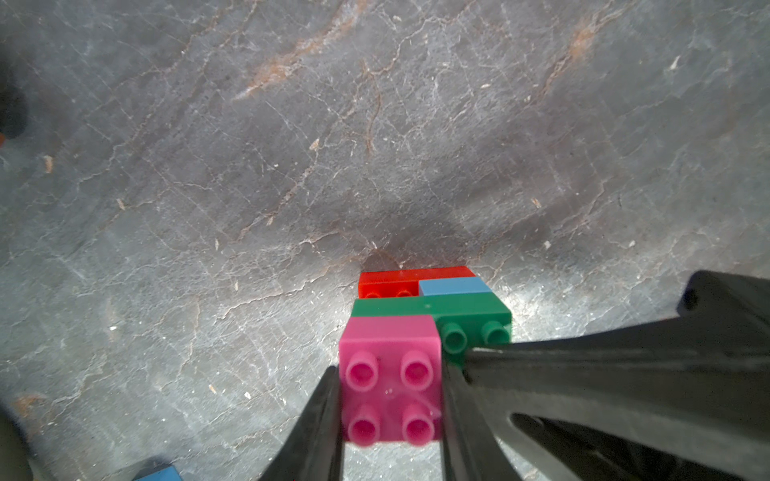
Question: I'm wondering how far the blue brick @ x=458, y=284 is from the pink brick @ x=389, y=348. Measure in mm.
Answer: 59 millimeters

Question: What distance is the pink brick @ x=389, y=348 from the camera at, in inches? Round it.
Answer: 3 inches

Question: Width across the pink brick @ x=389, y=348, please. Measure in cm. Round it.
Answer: 3 centimeters

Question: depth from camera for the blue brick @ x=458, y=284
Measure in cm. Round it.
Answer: 13 centimeters

